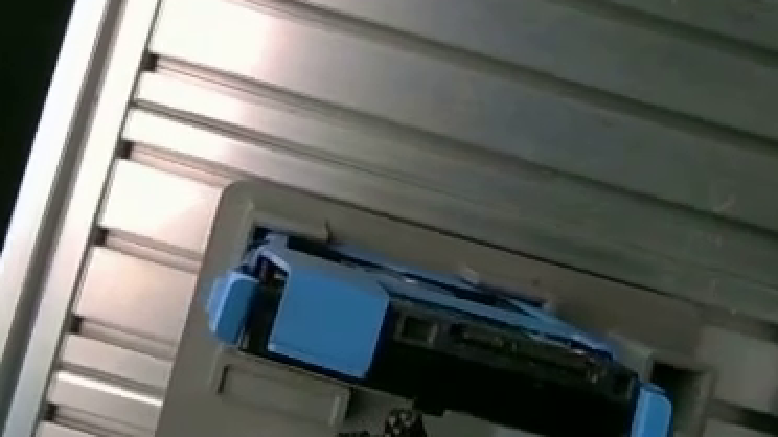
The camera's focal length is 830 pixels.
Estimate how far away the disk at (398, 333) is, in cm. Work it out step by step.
Actual span ≈ 11.4 cm
Endpoints: (219, 281), (671, 413)
Apparent span = sqrt((671 - 219)^2 + (413 - 281)^2) = 471 px
Distance = focal length * actual span / apparent span = 830 * 11.4 / 471 = 20.1 cm
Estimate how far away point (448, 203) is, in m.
0.36
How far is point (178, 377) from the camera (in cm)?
35.0
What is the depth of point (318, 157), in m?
0.36
